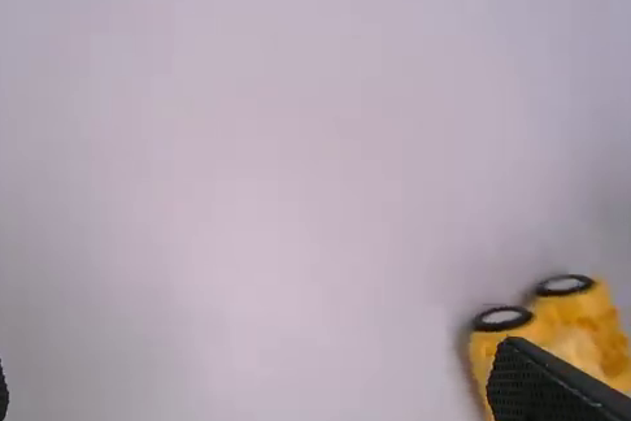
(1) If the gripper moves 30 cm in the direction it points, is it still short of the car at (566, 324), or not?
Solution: no
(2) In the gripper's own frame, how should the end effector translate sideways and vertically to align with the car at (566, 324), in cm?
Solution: right by 16.1 cm; down by 10.2 cm
